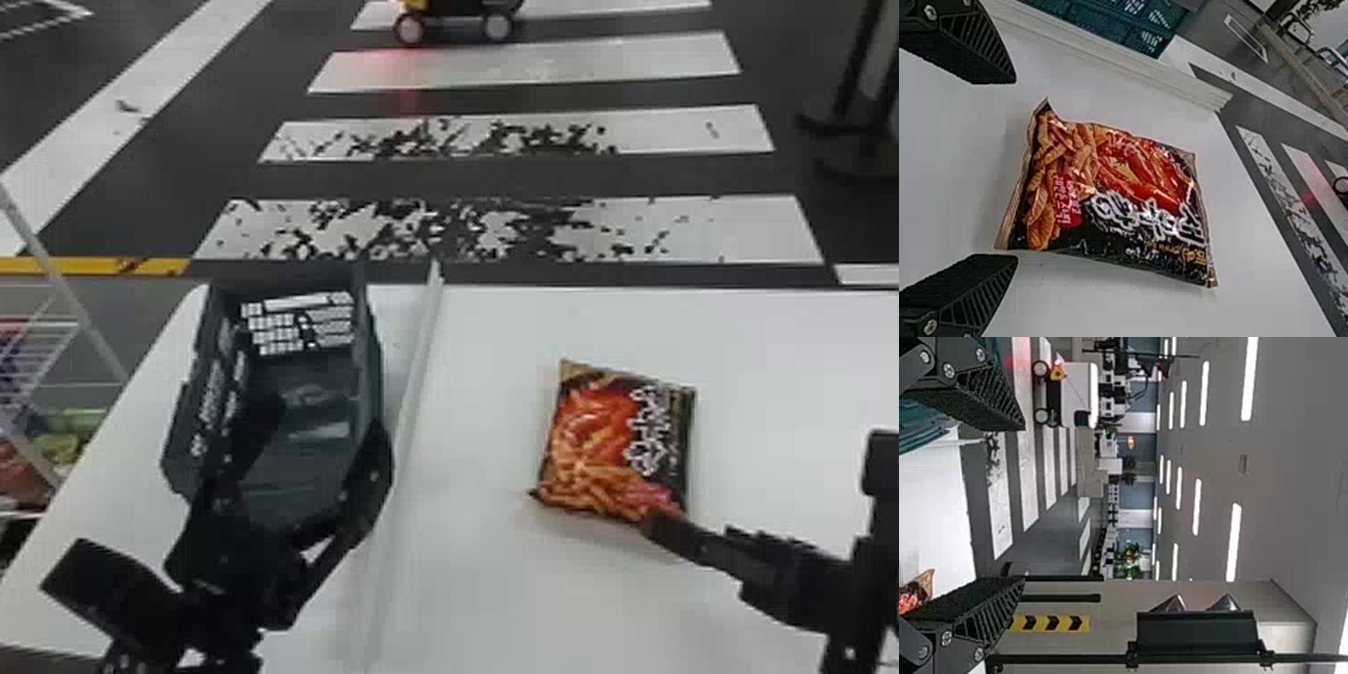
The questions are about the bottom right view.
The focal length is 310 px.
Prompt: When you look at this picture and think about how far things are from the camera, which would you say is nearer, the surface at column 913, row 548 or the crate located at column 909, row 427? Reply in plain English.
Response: The crate located at column 909, row 427 sits closer.

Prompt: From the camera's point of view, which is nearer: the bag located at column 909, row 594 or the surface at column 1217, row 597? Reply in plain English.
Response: The bag located at column 909, row 594 is nearer the lens.

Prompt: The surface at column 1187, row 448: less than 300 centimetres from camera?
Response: Nope.

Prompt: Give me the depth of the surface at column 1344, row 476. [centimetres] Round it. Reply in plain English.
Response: 217 centimetres.

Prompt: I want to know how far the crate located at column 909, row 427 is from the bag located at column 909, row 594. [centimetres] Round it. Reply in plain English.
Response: Roughly 28 centimetres in a straight line.

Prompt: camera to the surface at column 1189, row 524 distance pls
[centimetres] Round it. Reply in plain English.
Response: Its depth is about 723 centimetres.

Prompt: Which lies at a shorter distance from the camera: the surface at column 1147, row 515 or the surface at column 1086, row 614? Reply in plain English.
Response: Should be the surface at column 1086, row 614.

